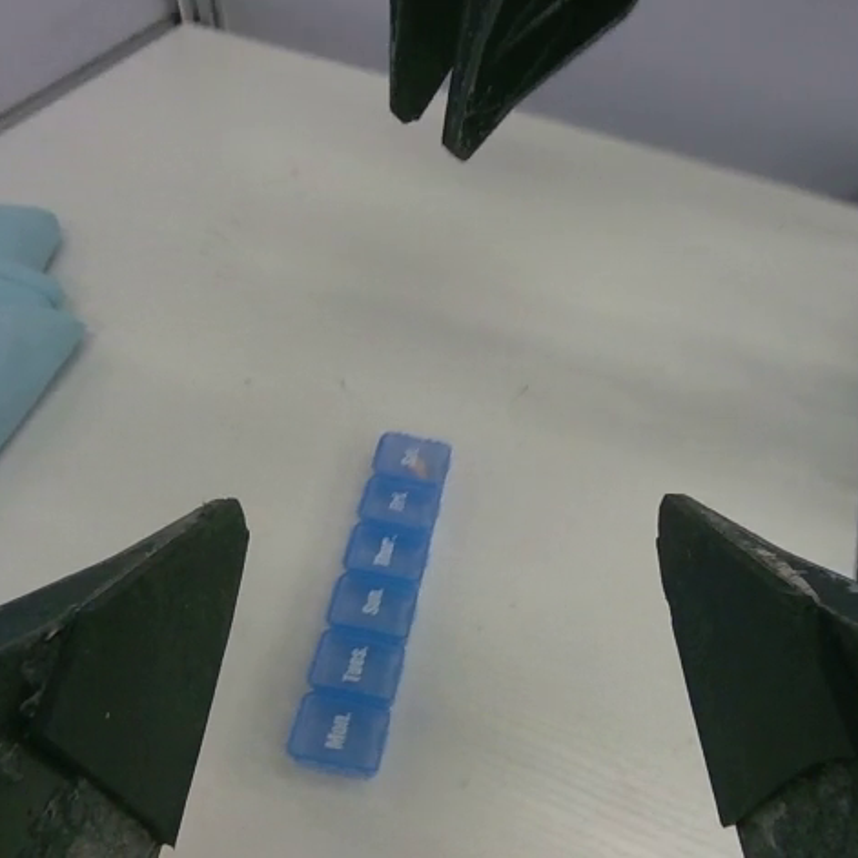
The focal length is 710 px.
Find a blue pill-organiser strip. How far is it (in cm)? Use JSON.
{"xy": [341, 722], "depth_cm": 29.6}
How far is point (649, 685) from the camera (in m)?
0.34
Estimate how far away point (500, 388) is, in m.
0.45
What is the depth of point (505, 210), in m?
0.56
